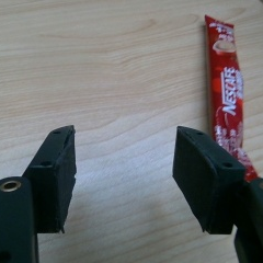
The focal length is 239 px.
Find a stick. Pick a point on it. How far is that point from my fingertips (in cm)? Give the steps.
Where the fingertips would meet: pixel (122, 147), depth ≈ 11.4 cm
Stick: pixel (229, 98), depth ≈ 13.8 cm
Ahead = object depth − fingertip depth = 13.8 − 11.4 = 2.4 cm
Right of the fingertips ≈ 6.5 cm
Down from the fingertips ≈ -2.7 cm
Total distance = √(ahead² + right² + down²) = √(2.4² + 6.5² + (-2.7)²) = 7.4 cm
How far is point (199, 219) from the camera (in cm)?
8.1
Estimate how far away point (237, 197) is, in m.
0.07
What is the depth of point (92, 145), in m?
0.14
